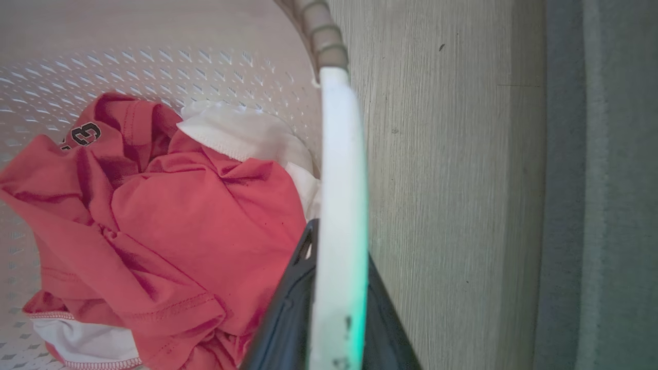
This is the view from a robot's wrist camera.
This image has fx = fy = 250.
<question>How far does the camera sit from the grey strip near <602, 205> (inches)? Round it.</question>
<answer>5 inches.</answer>
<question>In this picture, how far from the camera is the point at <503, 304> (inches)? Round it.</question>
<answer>9 inches.</answer>
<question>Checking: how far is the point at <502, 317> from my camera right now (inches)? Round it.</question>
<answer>9 inches.</answer>
